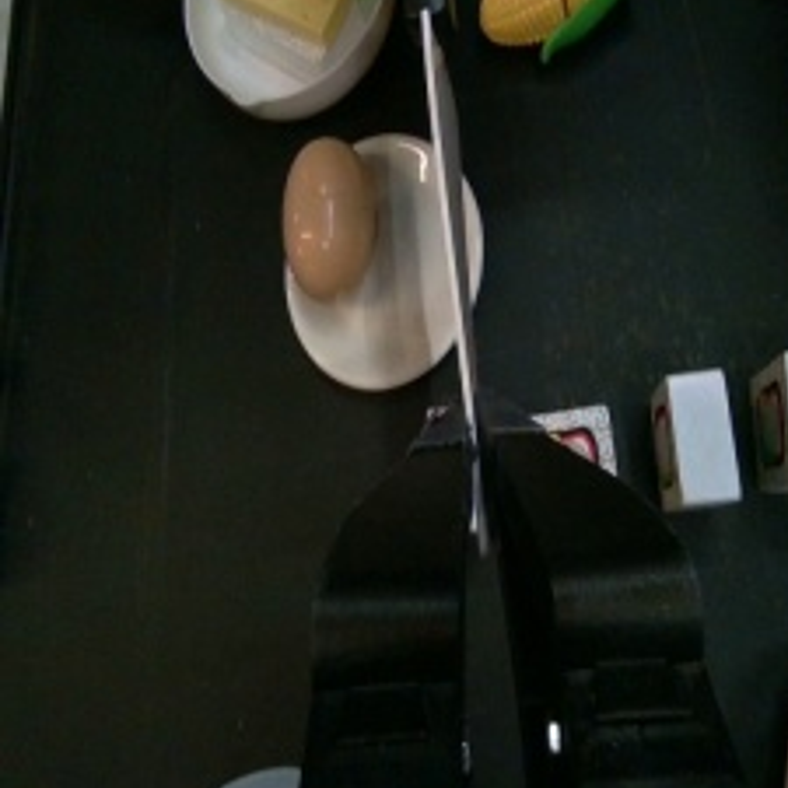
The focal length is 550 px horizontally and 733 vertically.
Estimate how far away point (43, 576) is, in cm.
30.2
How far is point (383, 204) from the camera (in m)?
0.306
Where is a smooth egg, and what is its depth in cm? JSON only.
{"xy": [327, 197], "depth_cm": 27.0}
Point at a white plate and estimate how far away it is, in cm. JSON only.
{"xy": [397, 323], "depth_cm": 28.9}
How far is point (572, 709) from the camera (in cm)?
7.0
